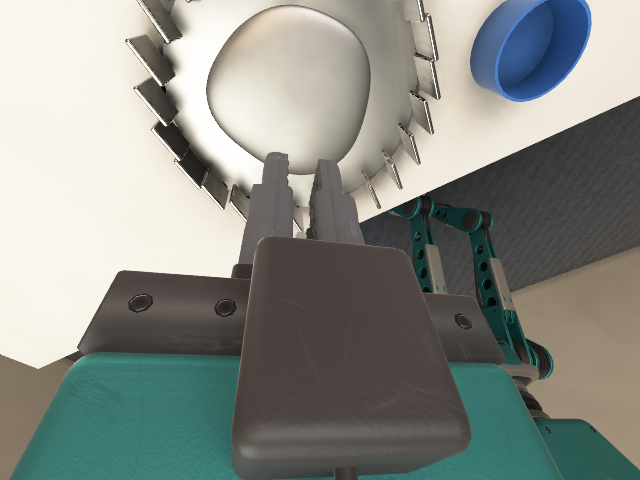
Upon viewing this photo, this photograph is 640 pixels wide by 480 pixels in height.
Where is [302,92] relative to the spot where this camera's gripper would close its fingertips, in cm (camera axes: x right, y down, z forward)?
(-0.7, -11.7, 14.3)

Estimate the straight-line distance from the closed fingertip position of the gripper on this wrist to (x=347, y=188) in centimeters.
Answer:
25.5

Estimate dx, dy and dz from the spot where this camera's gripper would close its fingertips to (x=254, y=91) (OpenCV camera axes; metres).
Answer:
(-0.054, -0.115, 0.136)

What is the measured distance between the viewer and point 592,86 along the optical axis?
1.185 ft

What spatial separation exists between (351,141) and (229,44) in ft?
0.508

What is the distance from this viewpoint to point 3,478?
1.331 metres

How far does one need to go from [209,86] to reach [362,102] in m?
0.156

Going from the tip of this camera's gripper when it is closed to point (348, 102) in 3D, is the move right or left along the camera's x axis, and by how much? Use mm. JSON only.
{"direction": "right", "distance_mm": 41}

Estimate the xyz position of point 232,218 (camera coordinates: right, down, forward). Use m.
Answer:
(-0.125, -0.031, 0.420)

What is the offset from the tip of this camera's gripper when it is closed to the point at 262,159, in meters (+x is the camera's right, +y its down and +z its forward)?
(-0.056, -0.062, 0.189)

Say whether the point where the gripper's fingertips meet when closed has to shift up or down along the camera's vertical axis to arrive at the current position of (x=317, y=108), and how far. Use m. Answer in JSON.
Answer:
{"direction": "up", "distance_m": 0.106}

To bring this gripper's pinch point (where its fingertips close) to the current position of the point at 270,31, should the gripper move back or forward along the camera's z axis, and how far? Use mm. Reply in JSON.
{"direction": "forward", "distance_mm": 112}

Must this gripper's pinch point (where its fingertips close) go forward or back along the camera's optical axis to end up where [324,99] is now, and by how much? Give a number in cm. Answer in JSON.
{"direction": "forward", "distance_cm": 15.1}

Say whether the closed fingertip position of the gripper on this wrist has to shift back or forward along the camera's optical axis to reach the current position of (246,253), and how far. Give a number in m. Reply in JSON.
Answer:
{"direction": "back", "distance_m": 0.062}

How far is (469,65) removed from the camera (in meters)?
0.329

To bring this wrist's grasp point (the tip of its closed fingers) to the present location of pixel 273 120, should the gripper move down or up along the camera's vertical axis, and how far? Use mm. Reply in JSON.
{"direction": "up", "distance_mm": 94}

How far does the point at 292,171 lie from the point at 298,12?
0.154 meters

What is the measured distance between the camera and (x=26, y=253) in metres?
0.416

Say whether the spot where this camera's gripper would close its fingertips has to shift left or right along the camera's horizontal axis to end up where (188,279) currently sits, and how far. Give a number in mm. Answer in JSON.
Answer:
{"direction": "left", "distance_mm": 21}

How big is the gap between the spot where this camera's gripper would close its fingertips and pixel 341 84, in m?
0.195
